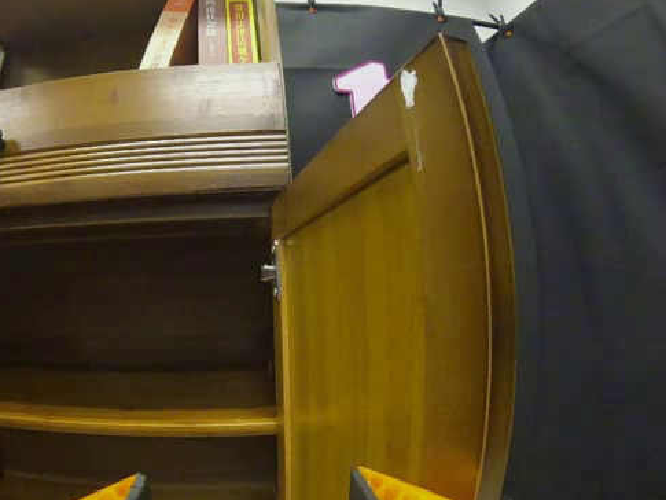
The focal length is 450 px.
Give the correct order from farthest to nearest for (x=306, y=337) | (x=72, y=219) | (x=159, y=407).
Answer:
(x=159, y=407), (x=72, y=219), (x=306, y=337)

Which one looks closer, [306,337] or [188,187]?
[306,337]

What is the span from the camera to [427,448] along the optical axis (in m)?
0.144

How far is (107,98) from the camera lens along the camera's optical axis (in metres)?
0.388

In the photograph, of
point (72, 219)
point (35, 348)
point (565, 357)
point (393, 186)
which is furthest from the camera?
point (565, 357)

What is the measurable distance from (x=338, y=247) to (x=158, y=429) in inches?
11.14

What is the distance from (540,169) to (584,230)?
0.760ft

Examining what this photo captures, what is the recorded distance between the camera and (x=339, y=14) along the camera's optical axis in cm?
114.9

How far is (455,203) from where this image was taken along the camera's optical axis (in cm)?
13.6

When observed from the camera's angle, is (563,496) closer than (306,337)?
No

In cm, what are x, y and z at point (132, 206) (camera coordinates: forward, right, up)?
(38.7, -18.9, 4.9)

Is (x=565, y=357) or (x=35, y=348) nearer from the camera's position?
(x=35, y=348)

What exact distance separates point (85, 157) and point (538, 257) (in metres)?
1.017

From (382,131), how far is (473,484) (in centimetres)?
15.5

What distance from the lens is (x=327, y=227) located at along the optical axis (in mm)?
279

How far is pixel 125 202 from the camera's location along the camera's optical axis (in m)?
0.381

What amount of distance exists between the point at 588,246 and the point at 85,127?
0.994 m

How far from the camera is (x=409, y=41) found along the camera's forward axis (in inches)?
45.32

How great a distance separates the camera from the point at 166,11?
602 millimetres

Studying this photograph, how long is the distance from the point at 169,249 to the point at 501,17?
1314 millimetres

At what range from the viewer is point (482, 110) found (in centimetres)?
13.1

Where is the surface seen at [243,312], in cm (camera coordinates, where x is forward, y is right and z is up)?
(80.5, -16.6, -13.4)

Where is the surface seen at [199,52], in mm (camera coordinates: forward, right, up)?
(582, -183, 342)
